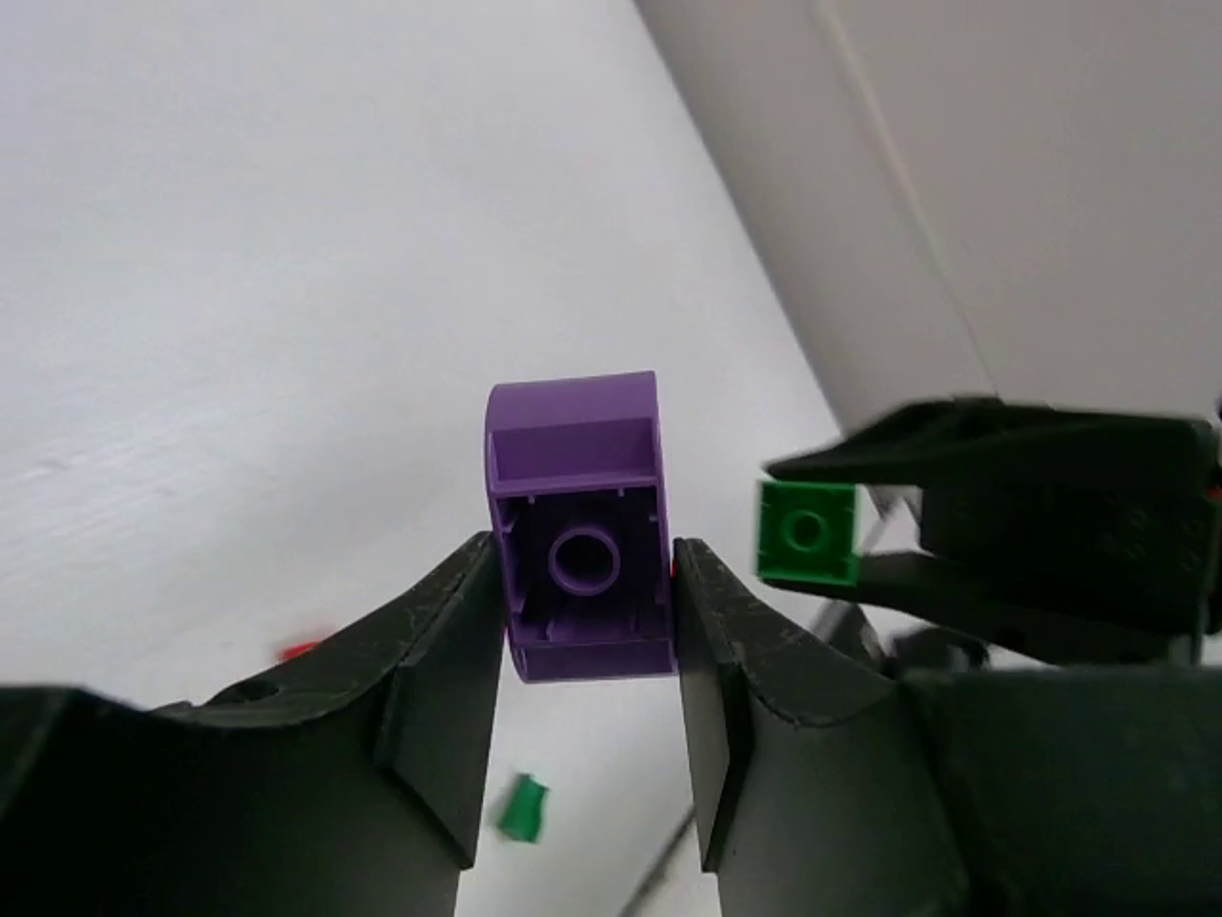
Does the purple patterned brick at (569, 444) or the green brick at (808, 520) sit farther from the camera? the green brick
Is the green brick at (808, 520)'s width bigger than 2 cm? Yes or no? yes
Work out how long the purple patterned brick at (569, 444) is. 5.9 cm
